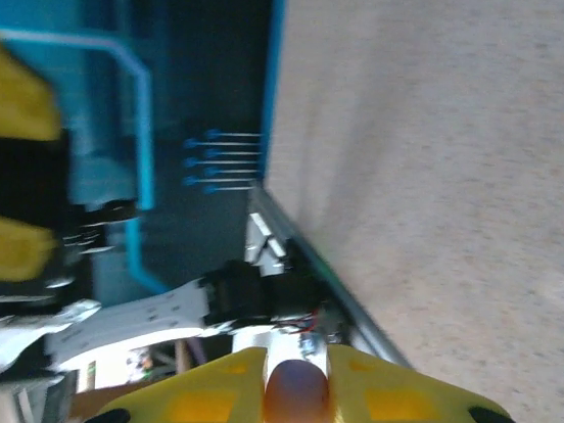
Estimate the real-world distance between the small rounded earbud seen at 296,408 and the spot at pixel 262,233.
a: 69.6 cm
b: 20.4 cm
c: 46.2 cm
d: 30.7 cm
a

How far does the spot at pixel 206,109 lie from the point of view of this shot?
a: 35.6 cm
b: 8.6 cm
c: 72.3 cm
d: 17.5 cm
c

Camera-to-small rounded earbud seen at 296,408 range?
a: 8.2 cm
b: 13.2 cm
a

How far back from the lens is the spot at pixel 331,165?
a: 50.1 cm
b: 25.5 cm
a

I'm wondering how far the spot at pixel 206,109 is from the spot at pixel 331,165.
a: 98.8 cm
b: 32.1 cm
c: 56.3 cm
b

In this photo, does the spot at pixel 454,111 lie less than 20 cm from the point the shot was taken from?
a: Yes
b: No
b

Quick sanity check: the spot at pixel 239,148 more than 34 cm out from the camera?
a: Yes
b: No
a

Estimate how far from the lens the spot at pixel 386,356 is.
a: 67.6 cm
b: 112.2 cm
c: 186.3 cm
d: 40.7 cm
d

